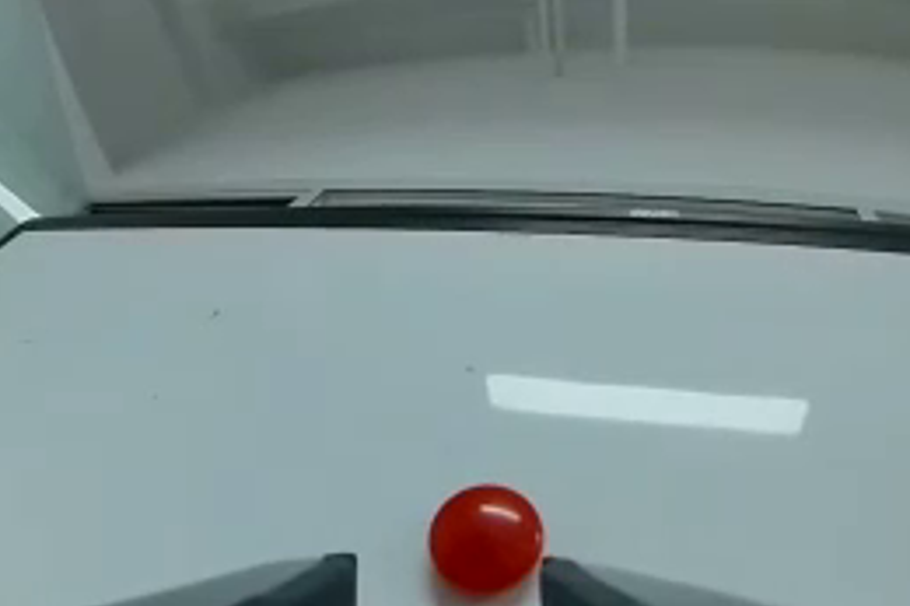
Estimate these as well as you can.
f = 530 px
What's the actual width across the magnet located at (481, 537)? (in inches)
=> 1.1 inches
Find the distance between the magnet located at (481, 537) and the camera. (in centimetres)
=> 12.1 centimetres
